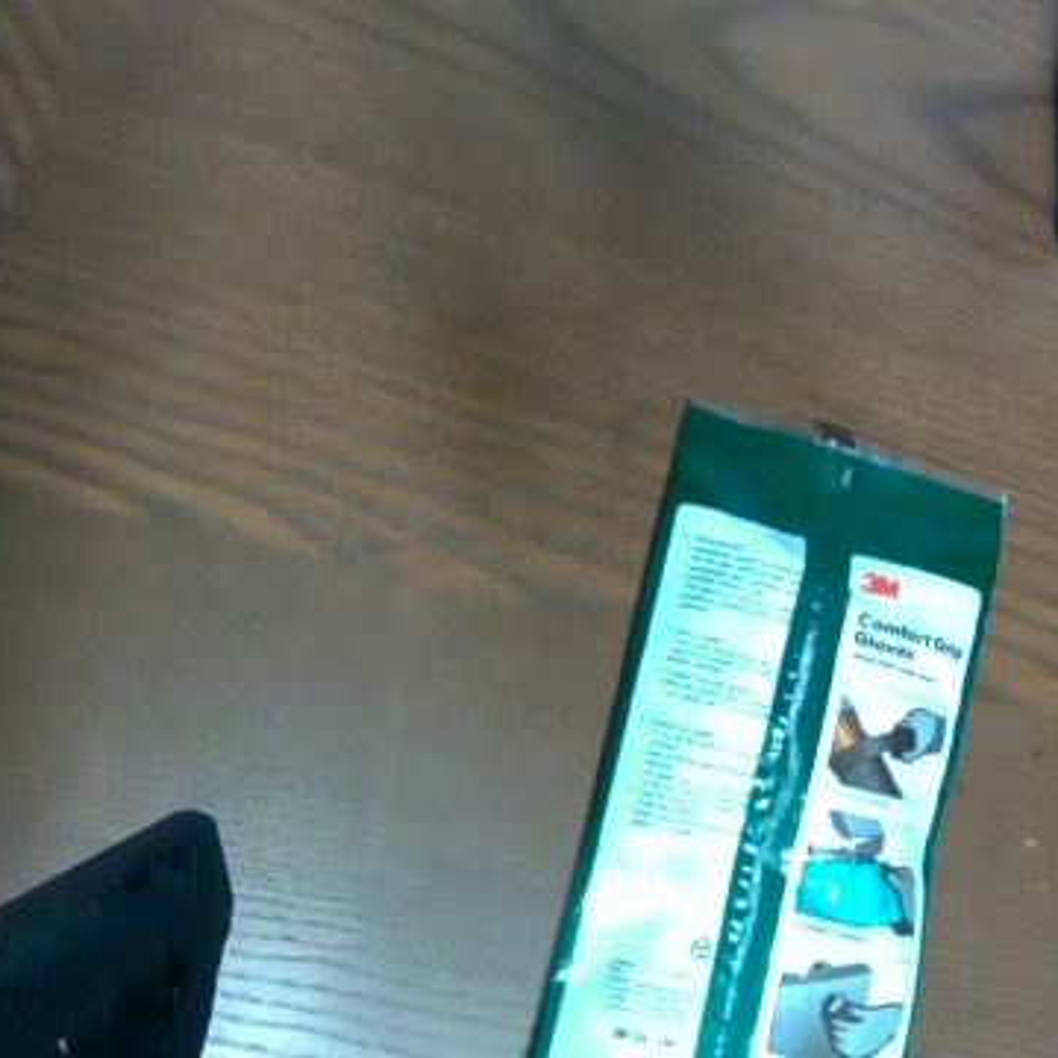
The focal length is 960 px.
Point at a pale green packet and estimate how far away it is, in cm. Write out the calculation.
Location: (739, 950)
Edge pixels: (613, 730), (939, 808)
Apparent span = √((939 - 613)² + (808 - 730)²) = 335 px
Actual span ≈ 12.9 cm
Distance = focal length · actual span / apparent span = 960 · 12.9 / 335 = 37.0 cm
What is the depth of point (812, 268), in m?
0.40
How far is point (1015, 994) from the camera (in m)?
0.37
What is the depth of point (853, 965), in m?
0.34
